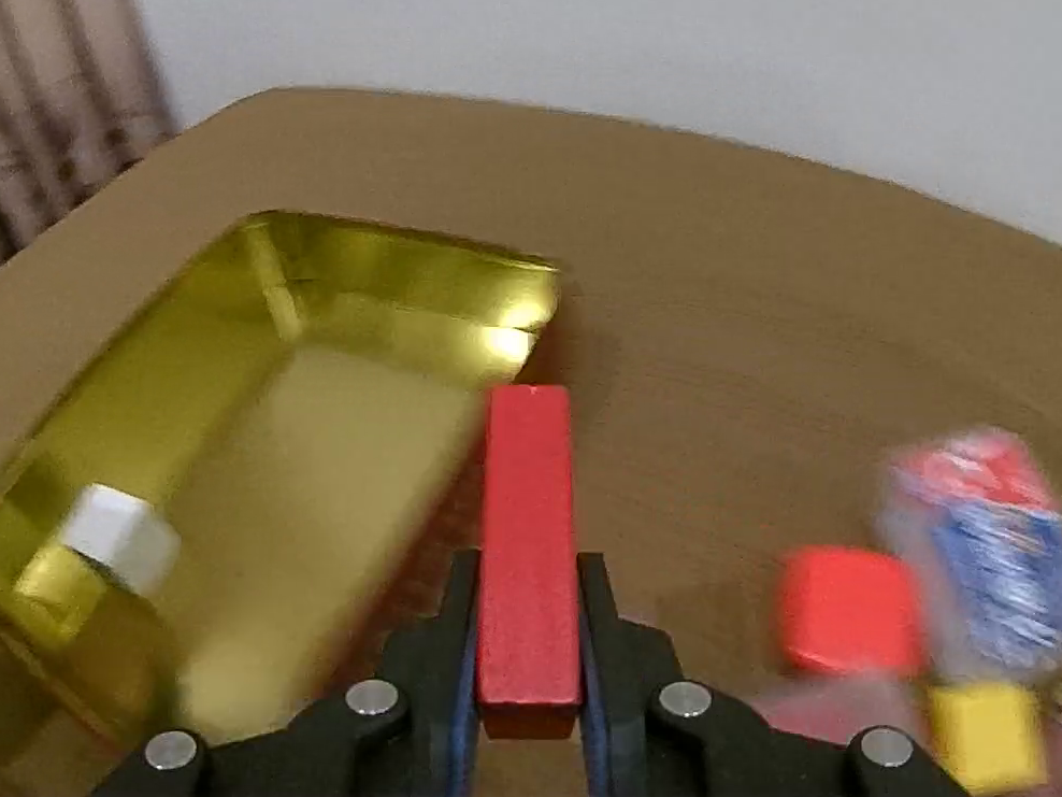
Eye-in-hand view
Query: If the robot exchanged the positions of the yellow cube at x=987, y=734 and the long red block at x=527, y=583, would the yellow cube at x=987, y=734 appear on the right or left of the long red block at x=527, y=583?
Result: left
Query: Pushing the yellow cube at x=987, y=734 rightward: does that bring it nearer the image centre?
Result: no
